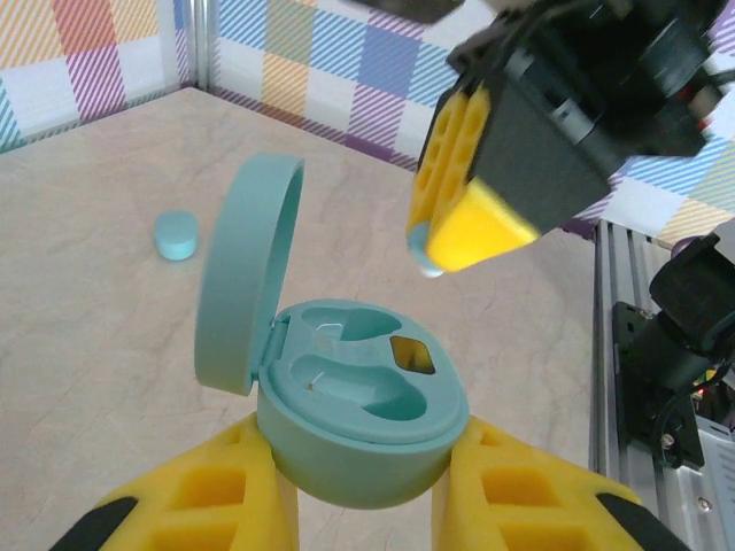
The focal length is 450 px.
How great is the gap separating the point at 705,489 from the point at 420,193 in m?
0.385

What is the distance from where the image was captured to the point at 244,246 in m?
0.065

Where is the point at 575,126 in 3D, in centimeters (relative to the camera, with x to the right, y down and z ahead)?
(7.5, -5.3, 15.7)

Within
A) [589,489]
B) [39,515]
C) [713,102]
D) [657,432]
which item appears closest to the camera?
[589,489]

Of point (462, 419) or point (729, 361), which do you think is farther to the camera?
point (729, 361)

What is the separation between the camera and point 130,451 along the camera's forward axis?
0.308 meters

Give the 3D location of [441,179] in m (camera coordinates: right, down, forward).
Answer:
(0.032, -0.039, 0.181)

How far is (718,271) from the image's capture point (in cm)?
36.3

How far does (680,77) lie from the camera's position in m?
0.134

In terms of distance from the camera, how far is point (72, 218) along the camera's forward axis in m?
0.472

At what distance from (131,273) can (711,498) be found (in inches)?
21.51

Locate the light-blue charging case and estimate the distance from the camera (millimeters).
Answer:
(345, 442), 67 millimeters

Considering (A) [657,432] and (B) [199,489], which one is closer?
(B) [199,489]

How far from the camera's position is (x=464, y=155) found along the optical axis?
165 millimetres

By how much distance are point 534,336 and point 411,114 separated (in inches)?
16.98

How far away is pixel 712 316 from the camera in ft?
1.179

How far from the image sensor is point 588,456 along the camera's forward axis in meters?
0.378

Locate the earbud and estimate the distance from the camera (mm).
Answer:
[426, 250], 177 mm

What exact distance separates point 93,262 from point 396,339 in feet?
1.402
